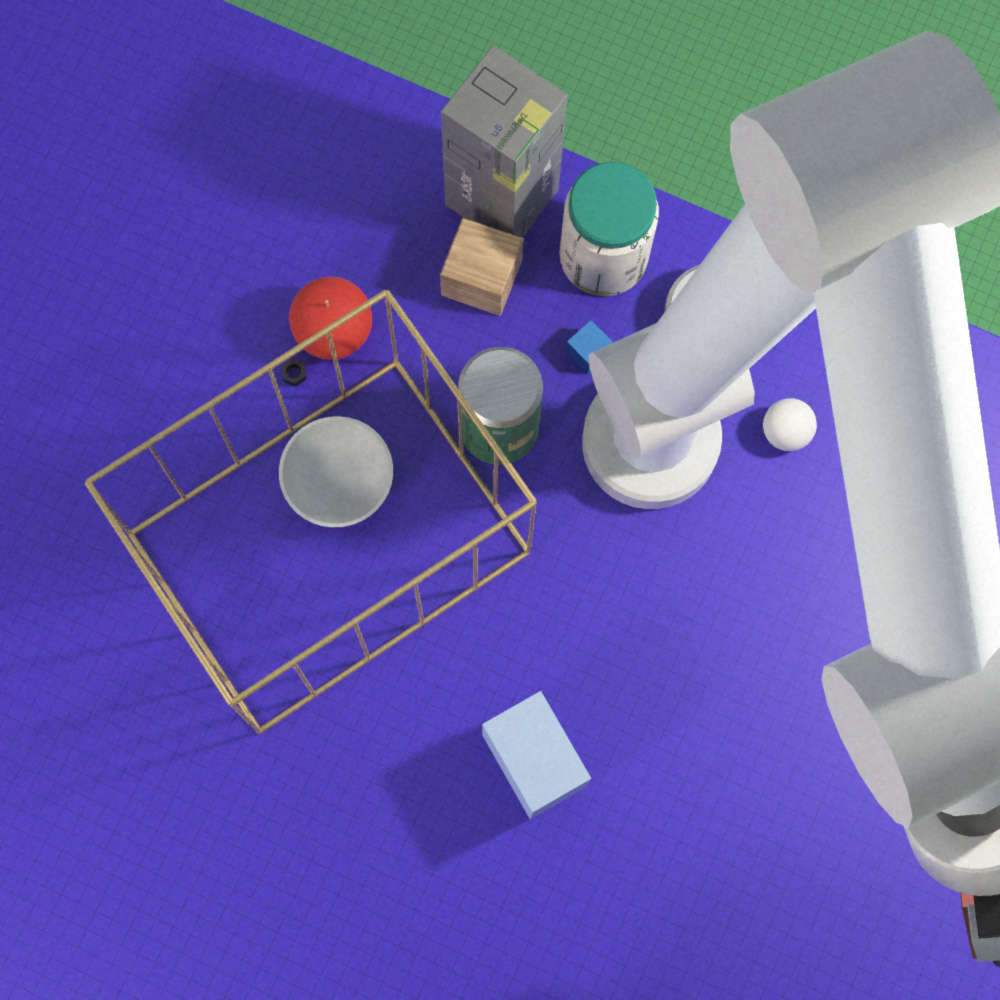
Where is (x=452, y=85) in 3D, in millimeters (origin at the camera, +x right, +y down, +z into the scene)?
(-61, -532, 2454)

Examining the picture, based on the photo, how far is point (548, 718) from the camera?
1469 mm

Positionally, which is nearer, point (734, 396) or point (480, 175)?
point (734, 396)

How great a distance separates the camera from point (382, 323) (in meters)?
1.624

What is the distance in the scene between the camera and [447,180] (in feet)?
5.215

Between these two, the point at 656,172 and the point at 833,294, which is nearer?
the point at 833,294

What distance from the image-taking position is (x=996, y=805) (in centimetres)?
97.5

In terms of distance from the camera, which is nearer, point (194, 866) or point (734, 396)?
point (734, 396)

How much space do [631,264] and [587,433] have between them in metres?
0.143

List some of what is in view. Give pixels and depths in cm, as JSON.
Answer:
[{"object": "bowl", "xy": [335, 471], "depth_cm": 158.9}]

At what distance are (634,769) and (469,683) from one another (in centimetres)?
15.0

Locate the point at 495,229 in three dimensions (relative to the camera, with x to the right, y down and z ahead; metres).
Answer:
(-0.004, -0.225, 1.587)

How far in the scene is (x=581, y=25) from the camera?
2.475 meters

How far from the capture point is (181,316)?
1.624 metres

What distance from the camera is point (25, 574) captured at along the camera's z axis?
5.154ft

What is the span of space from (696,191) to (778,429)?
0.921 m

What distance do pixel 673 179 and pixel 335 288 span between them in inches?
37.76

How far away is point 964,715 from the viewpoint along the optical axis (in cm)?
89.2
